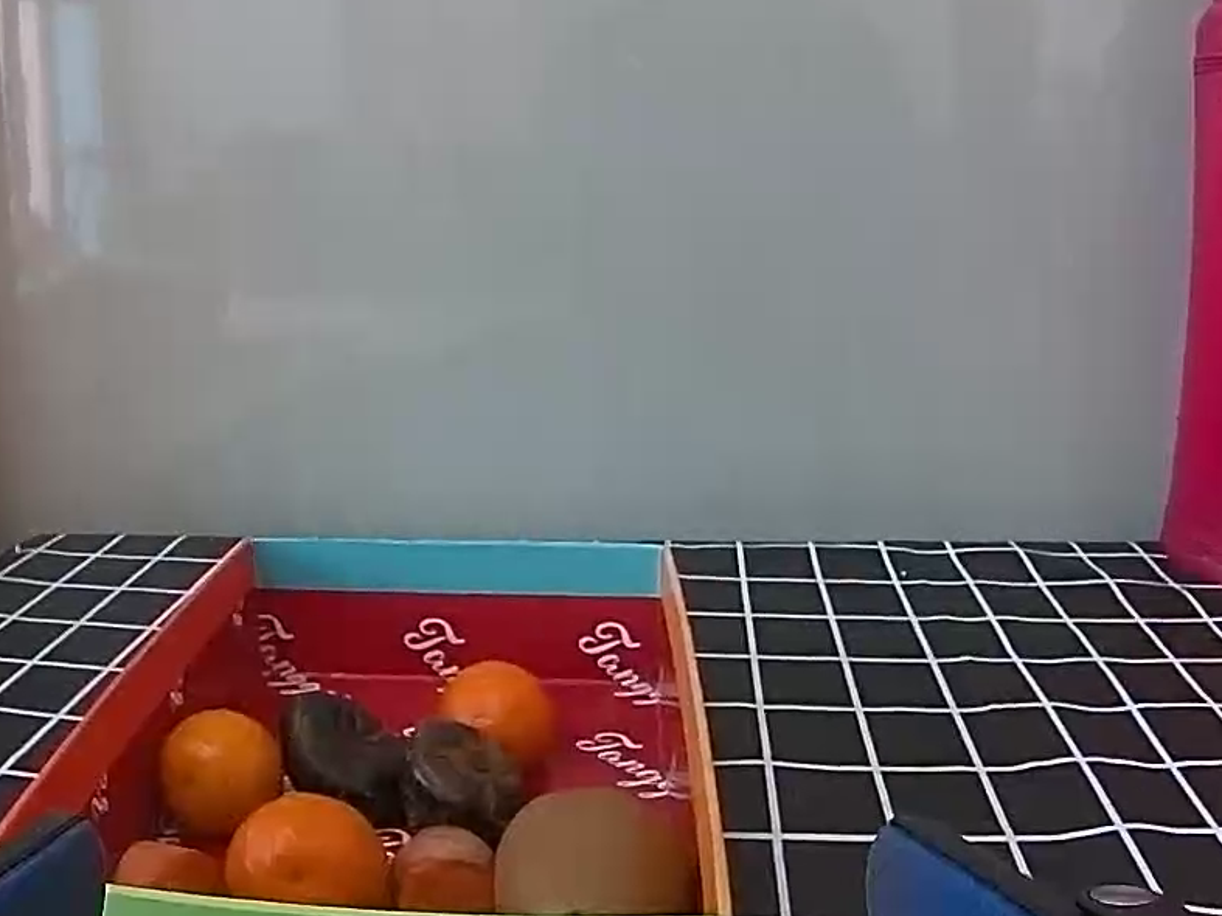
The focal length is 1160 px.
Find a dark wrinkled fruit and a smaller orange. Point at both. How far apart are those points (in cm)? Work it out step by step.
Dark wrinkled fruit: at (461, 778), depth ~ 33.7 cm
Smaller orange: at (306, 848), depth ~ 28.5 cm
Difference across the image ~ 3.9 cm
Depth difference = 33.7 - 28.5 = 5.2 cm
Distance = sqrt(difference across the image**2 + depth difference**2) = sqrt(3.9**2 + 5.2**2) = 6.5 cm
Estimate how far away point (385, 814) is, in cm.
35.2
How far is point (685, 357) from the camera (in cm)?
63.8
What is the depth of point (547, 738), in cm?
38.6
